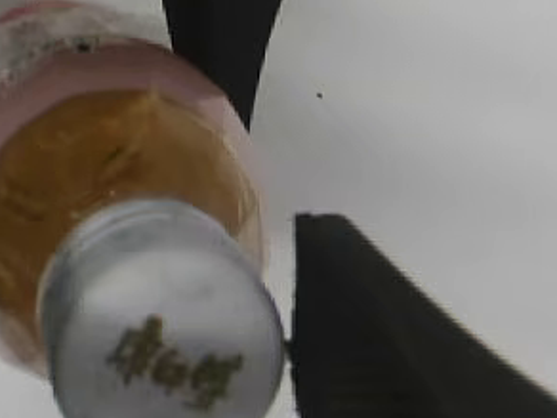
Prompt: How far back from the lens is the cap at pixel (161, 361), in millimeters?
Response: 102 millimeters

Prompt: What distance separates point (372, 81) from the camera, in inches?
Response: 13.8 inches

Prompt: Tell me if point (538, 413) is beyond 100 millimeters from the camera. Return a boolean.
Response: false

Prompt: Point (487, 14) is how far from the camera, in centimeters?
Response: 35.7 centimeters

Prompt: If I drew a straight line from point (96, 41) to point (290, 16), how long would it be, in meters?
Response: 0.192 meters

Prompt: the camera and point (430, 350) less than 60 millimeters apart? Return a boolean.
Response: false

